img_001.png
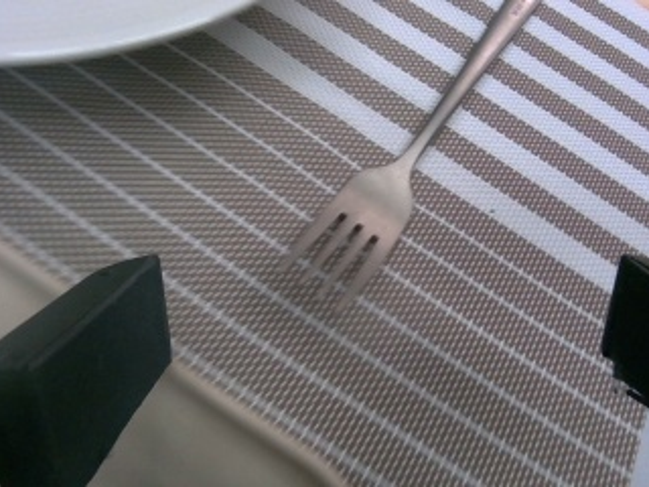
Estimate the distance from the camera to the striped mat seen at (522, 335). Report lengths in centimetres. 13.3
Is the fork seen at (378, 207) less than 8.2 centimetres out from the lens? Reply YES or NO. NO
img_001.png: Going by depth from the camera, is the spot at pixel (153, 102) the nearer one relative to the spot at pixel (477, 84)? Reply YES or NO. YES
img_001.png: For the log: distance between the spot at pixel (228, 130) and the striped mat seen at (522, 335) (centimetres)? 11.1
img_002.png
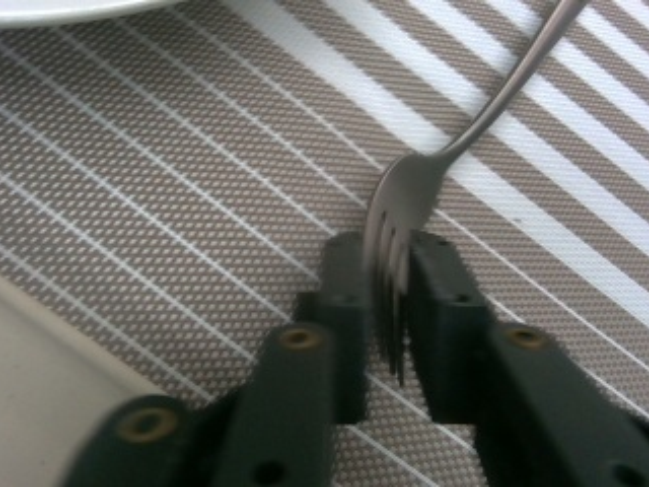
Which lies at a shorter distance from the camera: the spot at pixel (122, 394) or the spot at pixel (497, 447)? spot at pixel (497, 447)
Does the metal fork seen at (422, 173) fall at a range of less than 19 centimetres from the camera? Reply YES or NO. YES
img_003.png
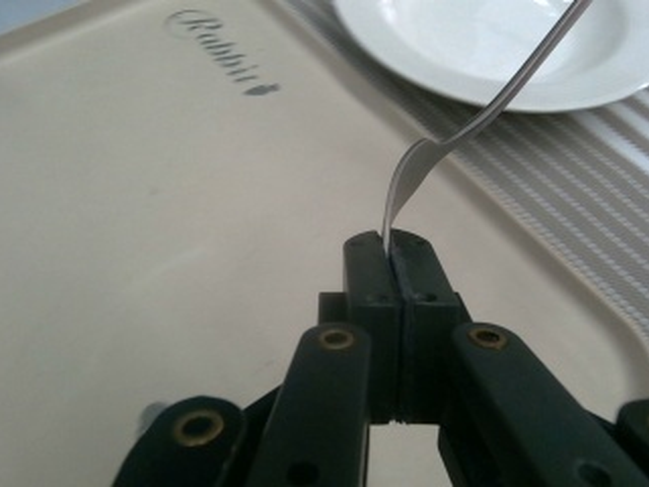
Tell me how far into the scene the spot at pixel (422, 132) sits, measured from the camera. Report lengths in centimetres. 23.3
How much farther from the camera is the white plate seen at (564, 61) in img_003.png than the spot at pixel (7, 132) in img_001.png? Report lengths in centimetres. 14.2
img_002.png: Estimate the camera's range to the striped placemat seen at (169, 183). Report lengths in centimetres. 11.3
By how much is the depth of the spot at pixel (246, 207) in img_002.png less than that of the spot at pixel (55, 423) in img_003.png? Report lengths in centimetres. 6.5
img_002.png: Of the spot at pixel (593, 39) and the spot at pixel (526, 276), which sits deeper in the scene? spot at pixel (593, 39)
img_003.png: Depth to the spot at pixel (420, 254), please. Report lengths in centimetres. 10.4
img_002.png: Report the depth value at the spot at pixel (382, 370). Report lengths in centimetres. 9.7
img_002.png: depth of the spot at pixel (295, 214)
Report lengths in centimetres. 11.8
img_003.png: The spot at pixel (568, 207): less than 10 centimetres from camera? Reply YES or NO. NO
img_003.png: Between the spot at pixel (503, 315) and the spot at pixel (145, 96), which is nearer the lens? spot at pixel (503, 315)
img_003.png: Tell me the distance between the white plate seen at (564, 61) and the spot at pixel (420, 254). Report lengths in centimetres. 23.8
